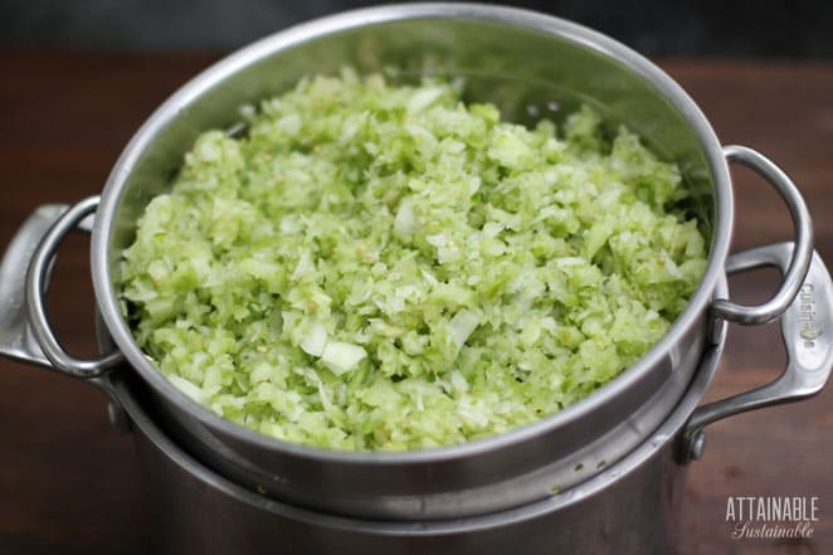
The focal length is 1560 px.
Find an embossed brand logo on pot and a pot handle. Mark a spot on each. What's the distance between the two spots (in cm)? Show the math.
Embossed brand logo on pot: at (808, 316), depth ≈ 60.9 cm
Pot handle: at (40, 290), depth ≈ 59.3 cm
Offset in the image plane ≈ 29.7 cm
Depth offset = 60.9 - 59.3 = 1.6 cm
Total distance = sqrt(offset in the image plane^2 + depth offset^2) = sqrt(29.7^2 + 1.6^2) = 29.7 cm
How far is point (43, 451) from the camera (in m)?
0.744
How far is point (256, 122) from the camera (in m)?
0.698
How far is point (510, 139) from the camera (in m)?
0.638
